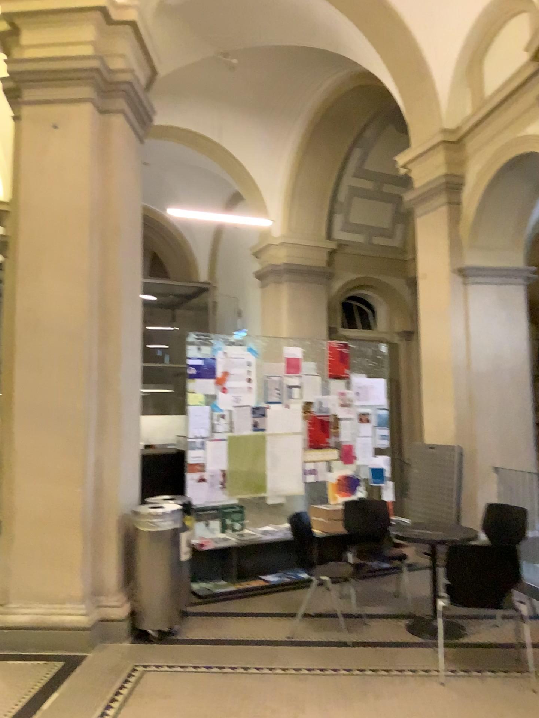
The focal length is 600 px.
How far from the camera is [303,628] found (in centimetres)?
435

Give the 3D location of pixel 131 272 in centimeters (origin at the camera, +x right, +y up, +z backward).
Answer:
(-113, 69, -488)

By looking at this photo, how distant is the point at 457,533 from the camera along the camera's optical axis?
13.9 ft

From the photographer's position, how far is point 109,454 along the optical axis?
14.7ft

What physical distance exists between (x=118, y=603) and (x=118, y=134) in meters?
3.60

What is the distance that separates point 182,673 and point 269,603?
1280 millimetres

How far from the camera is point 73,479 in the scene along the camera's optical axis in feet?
14.0

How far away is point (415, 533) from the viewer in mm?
4293

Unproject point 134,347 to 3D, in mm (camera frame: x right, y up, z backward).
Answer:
(-1116, 75, -4910)

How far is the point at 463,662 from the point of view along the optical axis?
3832 millimetres

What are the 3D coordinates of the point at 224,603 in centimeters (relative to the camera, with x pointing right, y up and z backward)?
(-37, -200, -485)

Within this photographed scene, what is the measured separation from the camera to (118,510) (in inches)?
180

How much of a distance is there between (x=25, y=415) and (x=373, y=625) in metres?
2.95

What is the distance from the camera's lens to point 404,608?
15.1 feet

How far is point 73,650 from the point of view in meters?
4.01

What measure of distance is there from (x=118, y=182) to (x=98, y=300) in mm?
991

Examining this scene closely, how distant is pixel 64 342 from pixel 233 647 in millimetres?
2445

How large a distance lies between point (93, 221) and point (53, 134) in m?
0.74

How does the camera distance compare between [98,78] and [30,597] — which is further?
[98,78]
